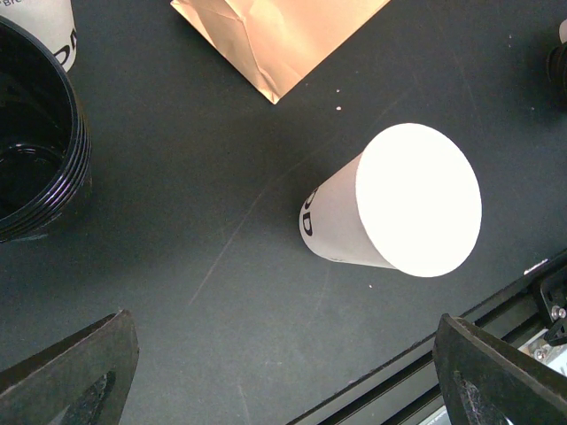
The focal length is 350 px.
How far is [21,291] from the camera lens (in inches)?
8.39

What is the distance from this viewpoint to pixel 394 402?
0.293 meters

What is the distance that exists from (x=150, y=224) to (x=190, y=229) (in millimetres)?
29

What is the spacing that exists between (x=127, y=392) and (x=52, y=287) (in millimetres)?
167

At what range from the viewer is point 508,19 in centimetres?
43.3

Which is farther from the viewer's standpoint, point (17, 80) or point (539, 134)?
point (539, 134)

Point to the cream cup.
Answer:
[403, 208]

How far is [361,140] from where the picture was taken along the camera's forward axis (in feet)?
1.060

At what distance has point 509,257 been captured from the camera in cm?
36.8

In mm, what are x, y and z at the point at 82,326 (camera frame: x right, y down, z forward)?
(-130, 72, 222)

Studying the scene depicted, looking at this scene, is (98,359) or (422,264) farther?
(422,264)

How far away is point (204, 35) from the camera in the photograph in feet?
0.899

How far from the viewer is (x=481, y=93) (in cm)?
39.4

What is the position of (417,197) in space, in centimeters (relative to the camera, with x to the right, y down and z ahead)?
(7.5, -1.0, 19.6)

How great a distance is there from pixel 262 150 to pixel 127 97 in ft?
0.356

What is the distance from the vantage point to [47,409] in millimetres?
62

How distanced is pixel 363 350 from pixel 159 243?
18.6 centimetres

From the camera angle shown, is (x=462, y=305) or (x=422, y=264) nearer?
(x=422, y=264)
